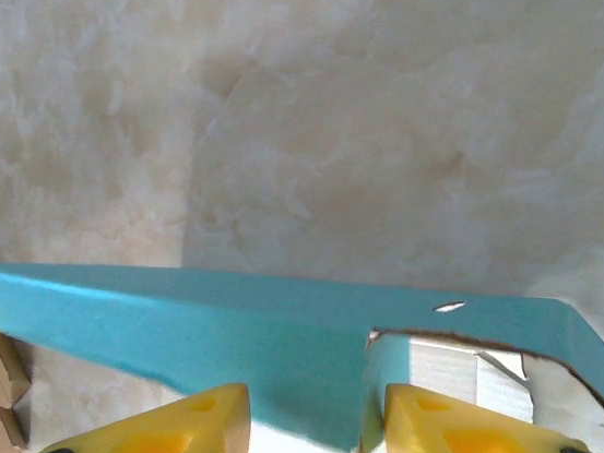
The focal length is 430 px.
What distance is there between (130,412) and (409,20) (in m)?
0.340

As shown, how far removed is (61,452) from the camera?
0.205ft

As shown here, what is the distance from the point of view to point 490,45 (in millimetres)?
184

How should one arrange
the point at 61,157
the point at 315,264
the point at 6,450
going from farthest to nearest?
the point at 6,450, the point at 61,157, the point at 315,264

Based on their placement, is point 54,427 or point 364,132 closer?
point 364,132

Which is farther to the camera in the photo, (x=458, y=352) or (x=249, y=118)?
(x=249, y=118)

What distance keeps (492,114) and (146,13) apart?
235 mm

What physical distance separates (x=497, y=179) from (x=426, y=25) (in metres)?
0.078

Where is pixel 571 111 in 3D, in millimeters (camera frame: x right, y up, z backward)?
(109, 46, -170)

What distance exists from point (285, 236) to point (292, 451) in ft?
0.437

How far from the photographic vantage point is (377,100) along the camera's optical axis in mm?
213

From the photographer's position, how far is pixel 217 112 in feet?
0.878

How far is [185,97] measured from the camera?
11.09 inches

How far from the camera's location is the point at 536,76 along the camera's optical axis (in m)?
0.176

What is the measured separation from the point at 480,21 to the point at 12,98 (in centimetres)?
39.6

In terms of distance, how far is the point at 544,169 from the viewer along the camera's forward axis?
0.177 metres

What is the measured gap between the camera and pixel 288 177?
0.802 ft

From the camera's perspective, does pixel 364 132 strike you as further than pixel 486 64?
Yes

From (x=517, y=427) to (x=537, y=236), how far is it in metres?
0.133

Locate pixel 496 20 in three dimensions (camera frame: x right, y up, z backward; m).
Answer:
(0.083, 0.088, -0.182)

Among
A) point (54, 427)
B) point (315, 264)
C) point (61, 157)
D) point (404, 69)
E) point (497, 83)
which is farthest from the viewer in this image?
point (54, 427)

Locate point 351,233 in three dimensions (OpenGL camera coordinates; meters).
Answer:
(0.026, -0.004, -0.227)

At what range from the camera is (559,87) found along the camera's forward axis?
172mm
